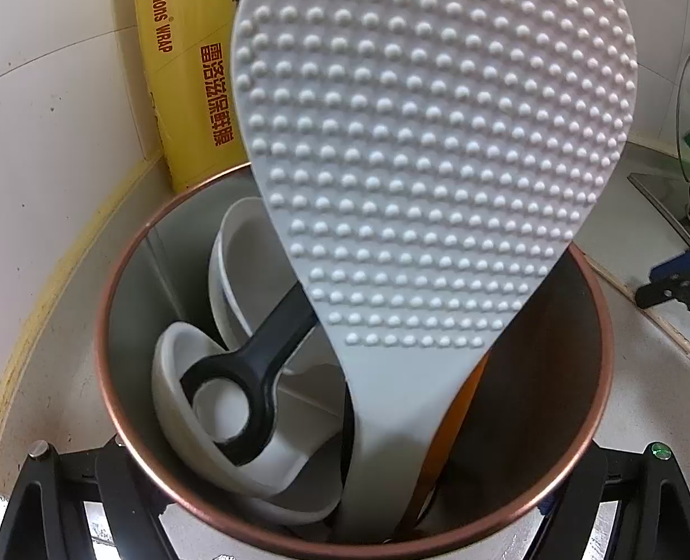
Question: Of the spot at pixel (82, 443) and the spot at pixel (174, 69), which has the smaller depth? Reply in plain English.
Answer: Looking at the spot at pixel (82, 443) and the spot at pixel (174, 69), what sits nearer the lens is the spot at pixel (82, 443).

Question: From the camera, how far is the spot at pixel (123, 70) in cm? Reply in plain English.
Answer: In this image, the depth of the spot at pixel (123, 70) is roughly 22.4 centimetres.

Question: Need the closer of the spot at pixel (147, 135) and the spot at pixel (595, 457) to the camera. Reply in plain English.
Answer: The nearer to the camera, of the spot at pixel (147, 135) and the spot at pixel (595, 457), is the spot at pixel (595, 457).

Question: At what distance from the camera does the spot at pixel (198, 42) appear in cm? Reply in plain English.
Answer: The spot at pixel (198, 42) sits 22.2 centimetres from the camera.

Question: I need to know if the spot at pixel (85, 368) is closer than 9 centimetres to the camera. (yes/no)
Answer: no

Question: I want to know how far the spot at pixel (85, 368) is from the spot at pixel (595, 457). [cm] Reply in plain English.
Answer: The direct distance between the spot at pixel (85, 368) and the spot at pixel (595, 457) works out to 27.3 centimetres.

